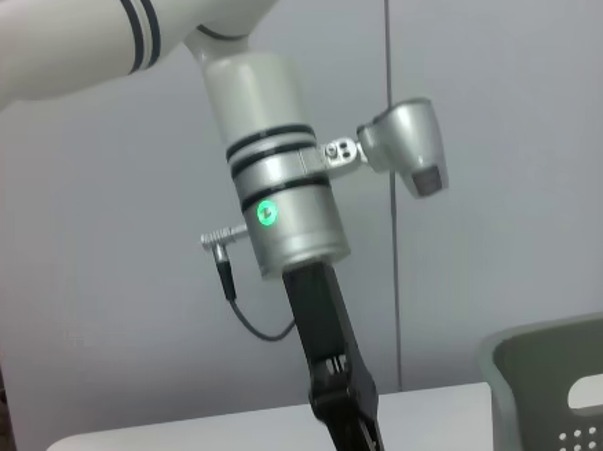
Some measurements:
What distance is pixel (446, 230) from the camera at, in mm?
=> 800 millimetres
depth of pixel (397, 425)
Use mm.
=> 744 millimetres
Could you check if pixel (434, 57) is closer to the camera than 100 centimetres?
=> yes
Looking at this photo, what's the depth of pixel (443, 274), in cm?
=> 81.4 centimetres
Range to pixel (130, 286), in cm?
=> 80.1 centimetres
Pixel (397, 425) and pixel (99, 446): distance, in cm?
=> 26.3 centimetres
